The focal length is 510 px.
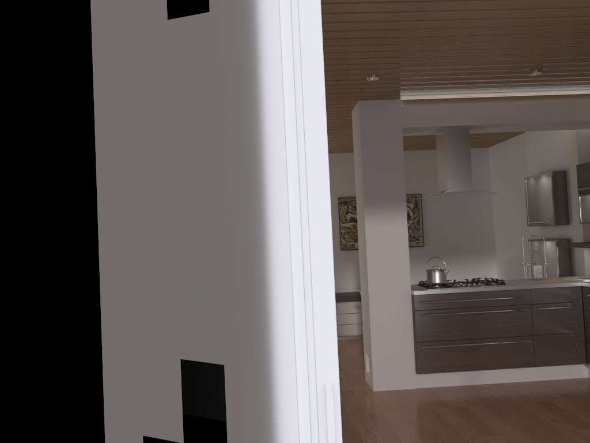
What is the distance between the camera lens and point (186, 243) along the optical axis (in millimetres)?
1250

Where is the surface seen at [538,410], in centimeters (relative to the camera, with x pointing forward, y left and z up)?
(400, -191, -148)

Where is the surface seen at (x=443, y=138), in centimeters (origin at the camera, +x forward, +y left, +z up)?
(492, -143, 80)

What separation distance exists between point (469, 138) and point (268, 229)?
13.5 feet

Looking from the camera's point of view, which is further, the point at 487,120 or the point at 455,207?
the point at 455,207

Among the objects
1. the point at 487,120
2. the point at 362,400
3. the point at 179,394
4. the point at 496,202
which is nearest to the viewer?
the point at 179,394

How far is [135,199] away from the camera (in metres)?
1.25

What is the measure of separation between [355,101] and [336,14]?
6.31 feet

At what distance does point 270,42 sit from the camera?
4.20 feet

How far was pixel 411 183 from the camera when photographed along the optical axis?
25.5ft

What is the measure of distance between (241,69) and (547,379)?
4697mm

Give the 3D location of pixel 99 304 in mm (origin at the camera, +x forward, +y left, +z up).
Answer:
(1234, 471, -201)

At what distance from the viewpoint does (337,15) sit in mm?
2935

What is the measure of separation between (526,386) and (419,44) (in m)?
3.20

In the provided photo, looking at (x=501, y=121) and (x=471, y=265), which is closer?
(x=501, y=121)

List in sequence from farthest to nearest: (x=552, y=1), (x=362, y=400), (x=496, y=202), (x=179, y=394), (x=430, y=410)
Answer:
(x=496, y=202)
(x=362, y=400)
(x=430, y=410)
(x=552, y=1)
(x=179, y=394)

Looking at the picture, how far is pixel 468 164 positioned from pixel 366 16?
2.39 m

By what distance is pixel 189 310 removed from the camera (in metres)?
1.24

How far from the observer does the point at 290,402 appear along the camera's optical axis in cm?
125

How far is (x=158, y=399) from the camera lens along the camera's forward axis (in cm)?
123

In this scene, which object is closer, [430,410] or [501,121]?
[430,410]

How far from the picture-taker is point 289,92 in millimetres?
1282

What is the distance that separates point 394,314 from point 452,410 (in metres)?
0.97
